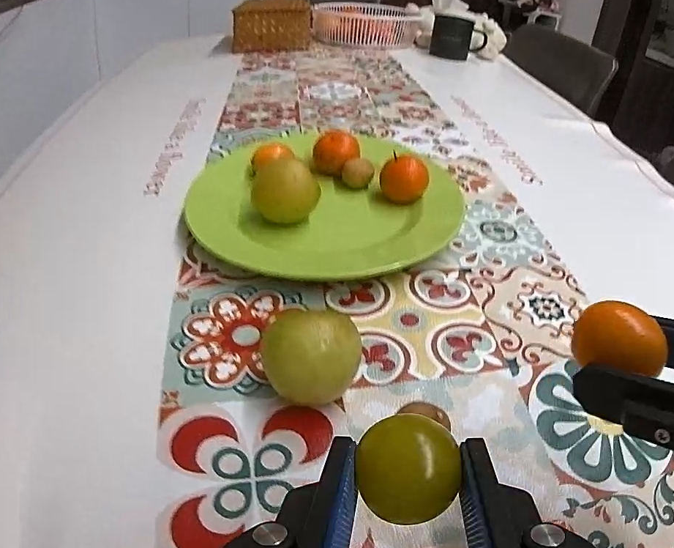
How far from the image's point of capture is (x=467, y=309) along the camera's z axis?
0.920ft

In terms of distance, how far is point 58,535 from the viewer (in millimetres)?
160

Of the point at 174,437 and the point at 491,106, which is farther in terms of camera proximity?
the point at 491,106

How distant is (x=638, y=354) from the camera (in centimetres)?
12.0

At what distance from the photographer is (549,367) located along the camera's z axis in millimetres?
244

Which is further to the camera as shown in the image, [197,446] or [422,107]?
[422,107]

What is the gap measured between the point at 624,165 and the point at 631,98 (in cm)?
161.8

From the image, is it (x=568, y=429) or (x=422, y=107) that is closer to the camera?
(x=568, y=429)

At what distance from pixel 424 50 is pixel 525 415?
91.0 centimetres

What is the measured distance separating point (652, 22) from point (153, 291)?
7.065 ft

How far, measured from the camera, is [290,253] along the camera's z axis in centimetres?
30.0

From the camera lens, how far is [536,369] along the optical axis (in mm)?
243

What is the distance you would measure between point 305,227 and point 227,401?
0.15 m

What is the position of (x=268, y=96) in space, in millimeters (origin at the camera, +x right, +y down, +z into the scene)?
(-101, -249, 593)

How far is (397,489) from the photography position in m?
0.10

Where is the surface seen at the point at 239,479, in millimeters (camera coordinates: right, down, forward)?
(-48, 93, 192)

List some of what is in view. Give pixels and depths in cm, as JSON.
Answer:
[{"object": "table", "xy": [47, 294], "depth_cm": 28.8}, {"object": "big pale green fruit", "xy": [312, 356], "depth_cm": 19.9}, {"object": "green plate", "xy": [326, 250], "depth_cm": 31.4}, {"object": "small green fruit", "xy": [407, 469], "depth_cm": 10.2}, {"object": "patterned runner", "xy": [340, 96], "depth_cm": 59.8}]

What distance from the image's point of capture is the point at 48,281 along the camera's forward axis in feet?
0.98
